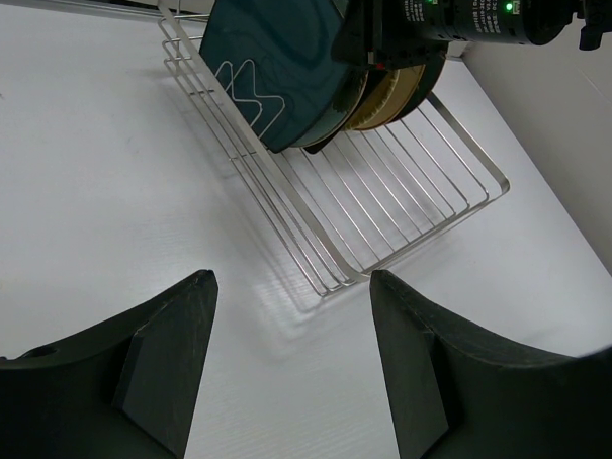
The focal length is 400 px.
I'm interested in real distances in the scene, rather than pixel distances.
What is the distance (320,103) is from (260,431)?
1.087ft

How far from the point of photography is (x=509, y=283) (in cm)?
57.8

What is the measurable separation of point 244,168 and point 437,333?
440 mm

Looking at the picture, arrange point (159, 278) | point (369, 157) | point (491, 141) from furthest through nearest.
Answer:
point (491, 141)
point (369, 157)
point (159, 278)

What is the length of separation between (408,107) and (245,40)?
0.218 metres

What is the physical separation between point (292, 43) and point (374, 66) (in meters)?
0.151

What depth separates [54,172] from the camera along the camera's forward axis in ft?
1.319

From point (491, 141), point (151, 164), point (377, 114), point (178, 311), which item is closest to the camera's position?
point (178, 311)

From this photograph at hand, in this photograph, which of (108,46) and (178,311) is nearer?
(178,311)

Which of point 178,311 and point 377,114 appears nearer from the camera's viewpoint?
point 178,311

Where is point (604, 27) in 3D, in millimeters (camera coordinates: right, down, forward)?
(155, -105, 204)

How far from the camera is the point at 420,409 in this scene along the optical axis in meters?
0.089

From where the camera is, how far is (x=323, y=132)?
458 mm

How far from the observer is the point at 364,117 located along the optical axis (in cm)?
51.1

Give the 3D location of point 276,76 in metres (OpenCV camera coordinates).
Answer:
(-0.033, -0.175, 0.452)

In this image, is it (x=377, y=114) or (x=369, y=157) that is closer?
(x=377, y=114)

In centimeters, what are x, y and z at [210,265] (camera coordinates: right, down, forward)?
(-10.0, 3.8, 41.6)

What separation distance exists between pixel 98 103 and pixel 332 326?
37.6cm

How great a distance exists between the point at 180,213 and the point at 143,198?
0.138 ft

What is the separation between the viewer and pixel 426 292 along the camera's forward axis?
50.9 centimetres

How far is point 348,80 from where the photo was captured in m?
0.413

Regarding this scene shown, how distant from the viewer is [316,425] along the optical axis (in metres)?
0.373

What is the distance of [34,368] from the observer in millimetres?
54
